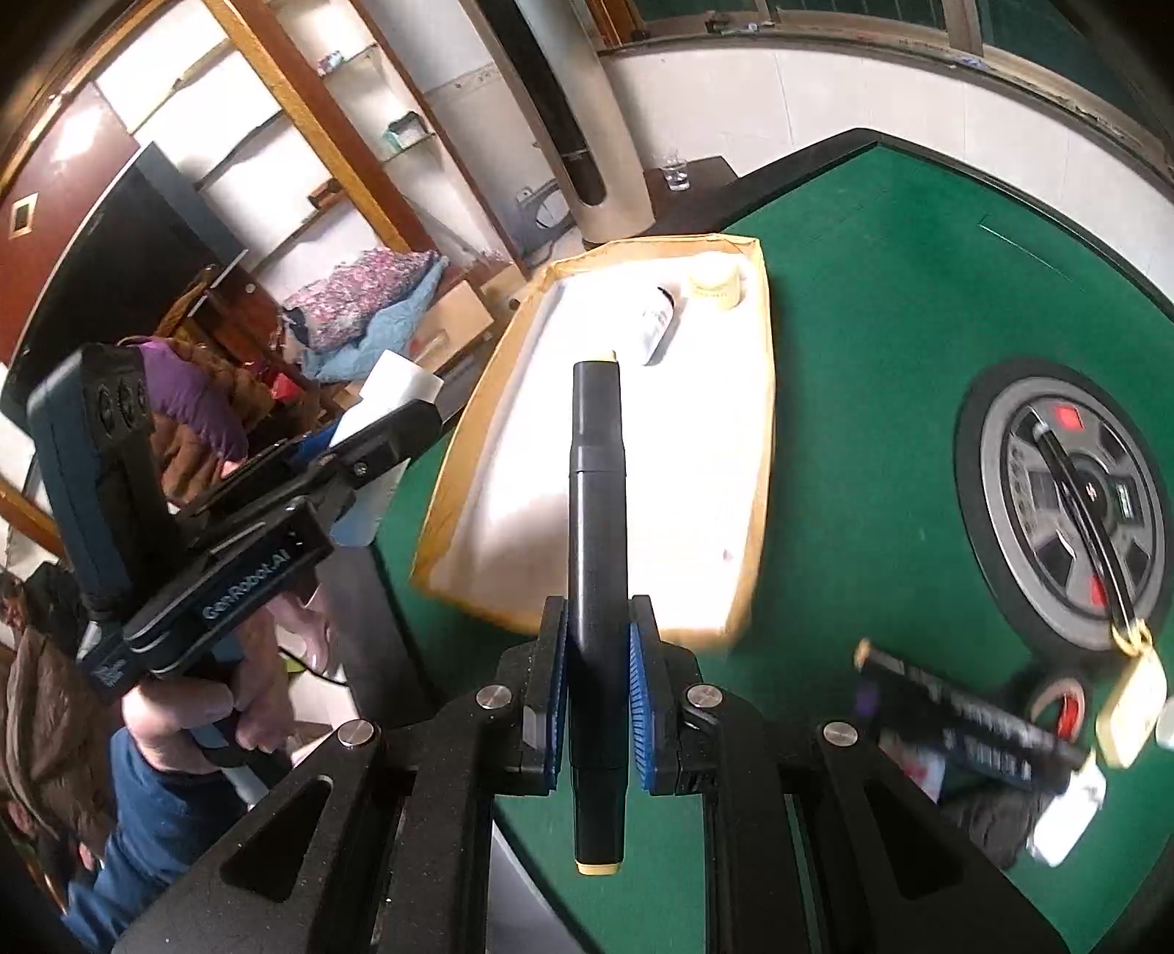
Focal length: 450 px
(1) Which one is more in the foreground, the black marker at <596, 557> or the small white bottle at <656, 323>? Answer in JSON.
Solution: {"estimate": "black marker"}
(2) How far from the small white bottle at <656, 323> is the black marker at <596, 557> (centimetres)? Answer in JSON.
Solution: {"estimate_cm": 20.3}
